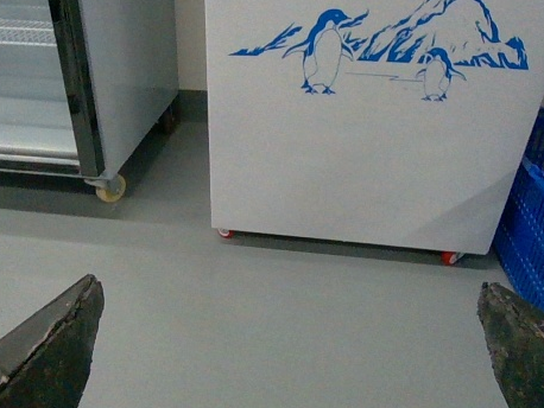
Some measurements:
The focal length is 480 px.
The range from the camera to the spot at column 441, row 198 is 828 mm.
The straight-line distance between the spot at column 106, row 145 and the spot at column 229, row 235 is 295 mm.
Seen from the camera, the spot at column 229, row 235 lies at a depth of 952 mm.
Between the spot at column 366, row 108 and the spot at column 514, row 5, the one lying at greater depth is the spot at column 366, row 108.
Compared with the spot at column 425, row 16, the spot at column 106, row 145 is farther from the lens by 193 mm.
